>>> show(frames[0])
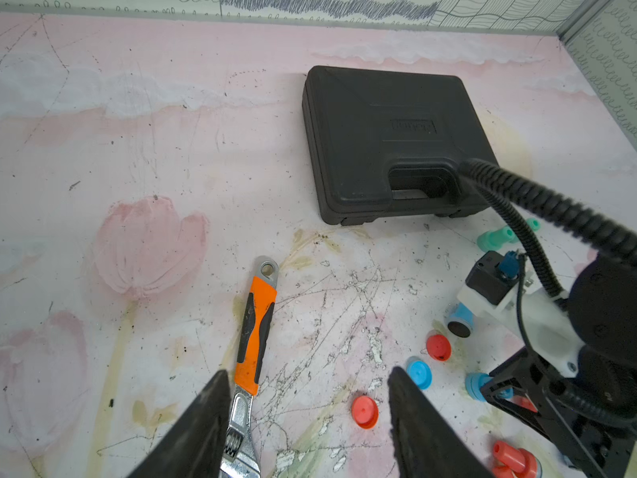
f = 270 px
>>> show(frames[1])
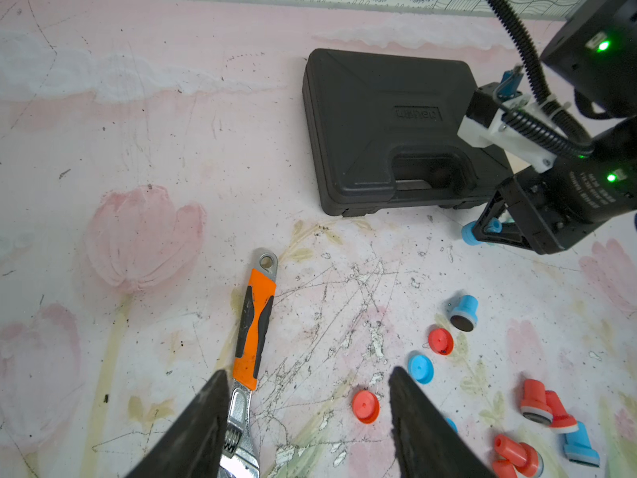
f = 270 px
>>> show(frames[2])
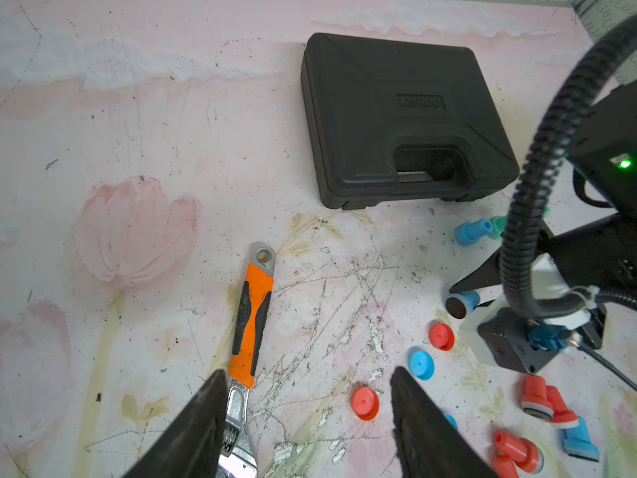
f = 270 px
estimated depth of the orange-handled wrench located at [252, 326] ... 247 millimetres
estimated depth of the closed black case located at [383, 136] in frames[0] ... 314 millimetres
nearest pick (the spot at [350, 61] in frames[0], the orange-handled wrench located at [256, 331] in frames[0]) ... The orange-handled wrench located at [256, 331] in frames[0]
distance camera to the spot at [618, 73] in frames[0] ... 609 millimetres
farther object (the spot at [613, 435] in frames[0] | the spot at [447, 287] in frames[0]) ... The spot at [447, 287] in frames[0]
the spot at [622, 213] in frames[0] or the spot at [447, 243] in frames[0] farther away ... The spot at [622, 213] in frames[0]
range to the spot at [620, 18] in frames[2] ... 587 millimetres
